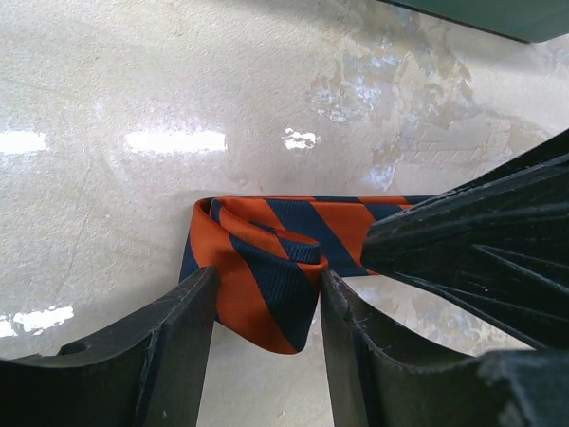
<question>At what distance from the camera does the spot at pixel <74, 267> appear? A rough figure will do.</question>
<answer>approximately 155 mm</answer>
<question>The spot at pixel <363, 14> or the spot at pixel <140, 161>, which one's closer?</question>
<answer>the spot at pixel <140, 161></answer>
<question>Tell me how far into the scene the spot at pixel <299, 383> sits, measured from the camera. A rough figure will do.</question>
<answer>approximately 198 mm</answer>
<question>Please determine how far apart the spot at pixel <140, 161> and the spot at pixel <74, 267> are. A rough figure will do.</question>
<answer>approximately 53 mm</answer>
<question>checking depth order, the spot at pixel <300, 218> or the spot at pixel <446, 181> nearer the camera?</question>
<answer>the spot at pixel <300, 218></answer>
<question>Looking at this photo, what's the depth of the spot at pixel <306, 195>? A rough figure will do.</question>
<answer>approximately 199 mm</answer>
